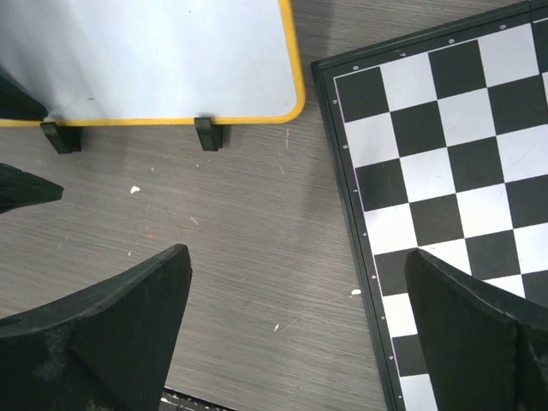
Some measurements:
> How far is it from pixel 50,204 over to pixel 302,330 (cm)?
roughly 27.8 centimetres
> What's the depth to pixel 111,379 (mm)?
roughly 91 millimetres
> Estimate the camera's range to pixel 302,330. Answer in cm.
roughly 33.7 centimetres
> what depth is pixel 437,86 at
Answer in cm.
roughly 26.6 centimetres
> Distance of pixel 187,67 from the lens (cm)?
roughly 26.8 centimetres
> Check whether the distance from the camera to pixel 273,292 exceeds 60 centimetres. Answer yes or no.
no
